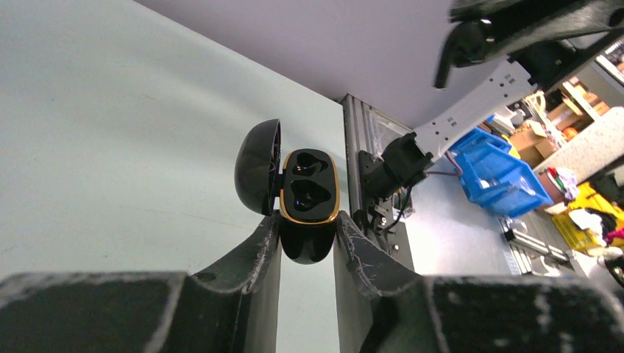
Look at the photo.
Input: dist the surface at (447, 200) to the surface at (531, 332)? In centimetres, please. Use a full sentence.
Output: The actual distance between the surface at (447, 200) and the surface at (531, 332) is close to 85.0 centimetres.
Input: How do the surface at (327, 186) and the surface at (349, 63) compare, which is closer to the camera? Use a full sentence.
Output: Depth-wise, of the surface at (327, 186) and the surface at (349, 63), the nearer is the surface at (327, 186).
Input: Range to the surface at (447, 200)? In centimetres, please. Use a full sentence.
Output: Looking through the camera, the surface at (447, 200) is about 81.6 centimetres away.
Input: How much is the distance from the surface at (118, 132) to the surface at (349, 63)? In centimetres, please. Use a full sentence.
Output: Between the surface at (118, 132) and the surface at (349, 63), the distance is 55.1 centimetres.
Input: How far from the camera would you say the surface at (604, 90) is? In centimetres, please. Use a full sentence.
Output: The camera sees the surface at (604, 90) at a depth of 327.7 centimetres.
